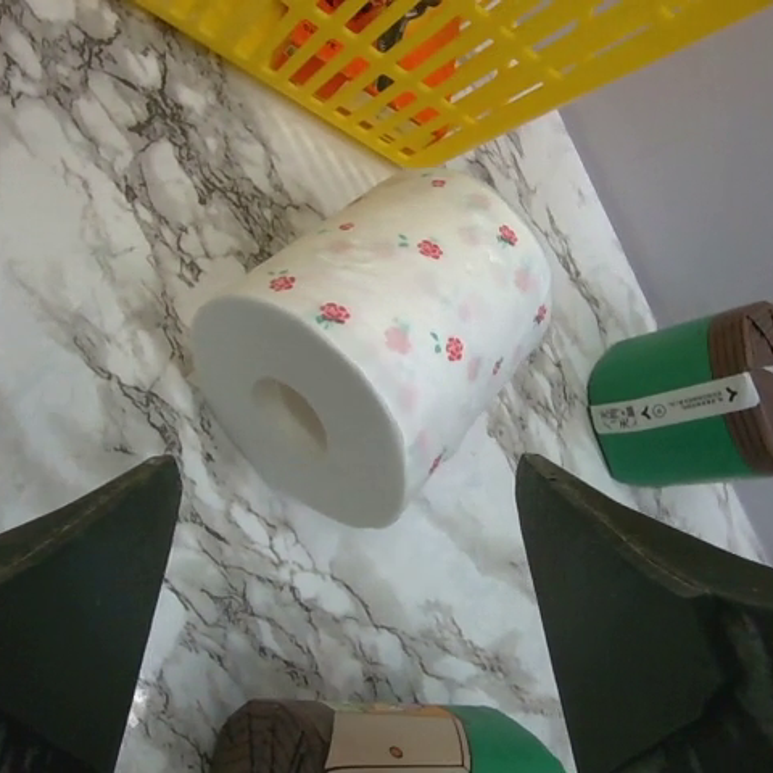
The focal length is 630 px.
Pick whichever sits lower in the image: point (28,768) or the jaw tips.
Point (28,768).

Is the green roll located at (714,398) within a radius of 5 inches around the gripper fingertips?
No.

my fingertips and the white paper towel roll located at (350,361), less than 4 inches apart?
Yes.

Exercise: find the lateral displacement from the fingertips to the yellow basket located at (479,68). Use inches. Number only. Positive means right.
+2.2

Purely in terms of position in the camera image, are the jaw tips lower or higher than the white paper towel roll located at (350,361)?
Lower.

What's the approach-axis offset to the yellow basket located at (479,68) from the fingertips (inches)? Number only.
8.2

